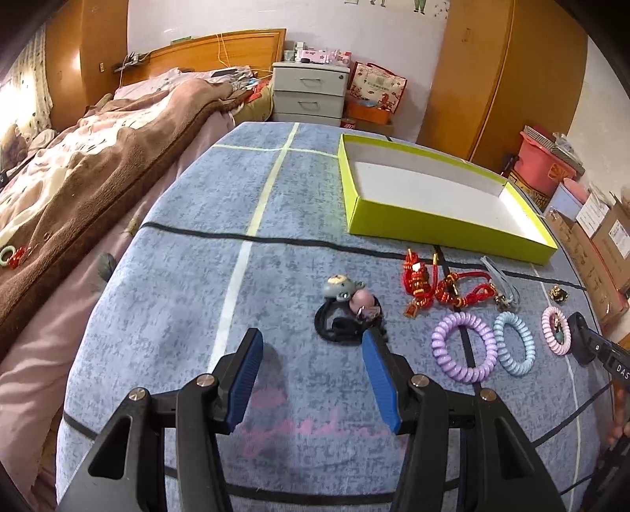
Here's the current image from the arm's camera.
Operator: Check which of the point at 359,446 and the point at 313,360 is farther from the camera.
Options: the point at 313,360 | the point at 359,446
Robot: the point at 313,360
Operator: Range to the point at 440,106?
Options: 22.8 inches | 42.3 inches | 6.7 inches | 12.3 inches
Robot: 42.3 inches
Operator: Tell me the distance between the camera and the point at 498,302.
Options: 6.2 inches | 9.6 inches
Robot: 6.2 inches
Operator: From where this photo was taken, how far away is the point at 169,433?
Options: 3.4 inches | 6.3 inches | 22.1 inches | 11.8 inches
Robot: 3.4 inches
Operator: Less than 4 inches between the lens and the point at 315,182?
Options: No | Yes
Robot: No
